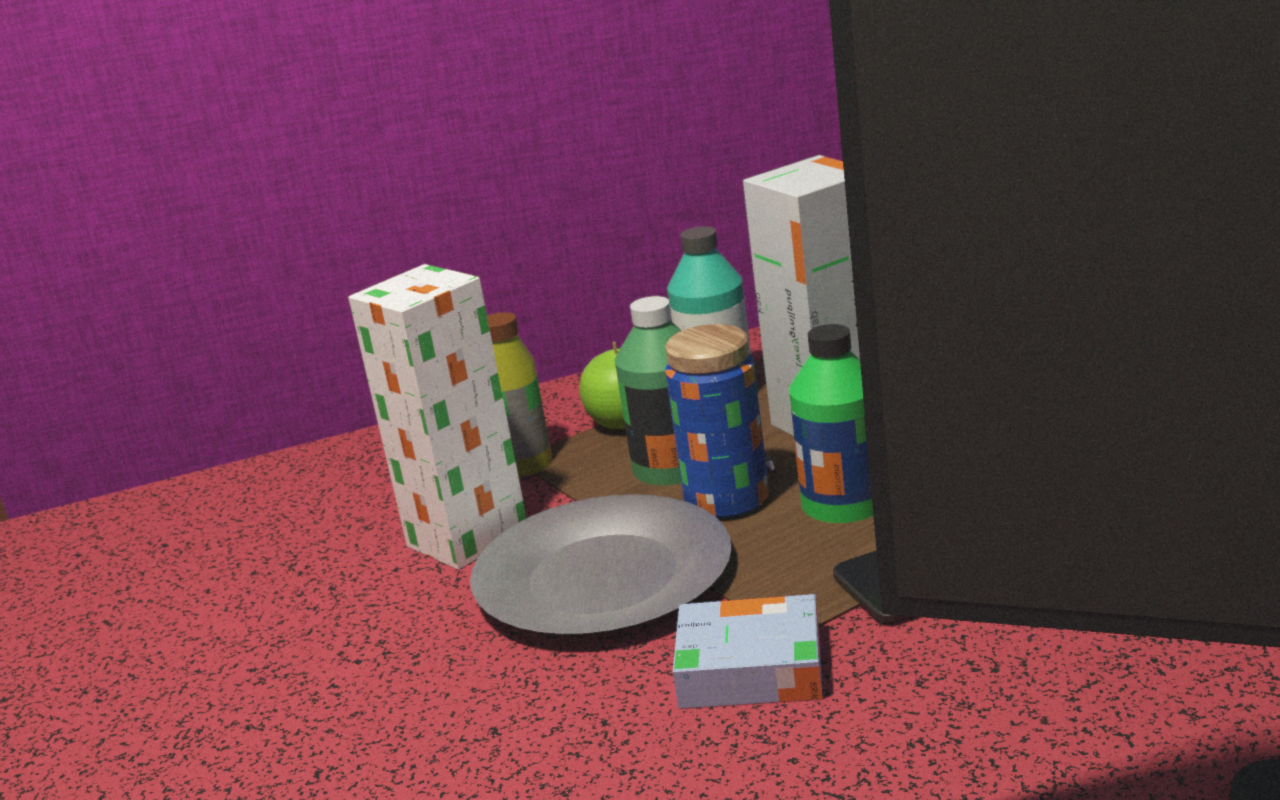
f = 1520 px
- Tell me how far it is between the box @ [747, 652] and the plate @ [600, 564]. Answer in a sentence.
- A string stretched from the box @ [747, 652] to the plate @ [600, 564] would measure 19.2 centimeters.
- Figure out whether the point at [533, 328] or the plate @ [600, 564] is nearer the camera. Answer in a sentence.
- When the plate @ [600, 564] and the point at [533, 328] are compared by distance to the camera, the closer is the plate @ [600, 564].
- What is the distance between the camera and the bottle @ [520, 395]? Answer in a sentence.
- The estimated depth of the bottle @ [520, 395] from the camera is 121.7 centimeters.
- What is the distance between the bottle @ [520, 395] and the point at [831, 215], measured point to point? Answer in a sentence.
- Between the bottle @ [520, 395] and the point at [831, 215], the distance is 28.4 centimeters.
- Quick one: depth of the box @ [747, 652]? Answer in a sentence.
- The camera sees the box @ [747, 652] at a depth of 92.8 centimeters.
